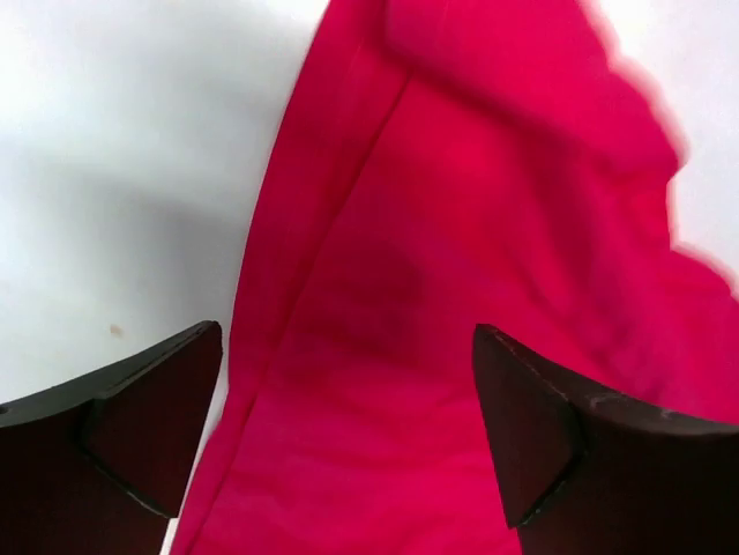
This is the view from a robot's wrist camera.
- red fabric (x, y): (381, 347)
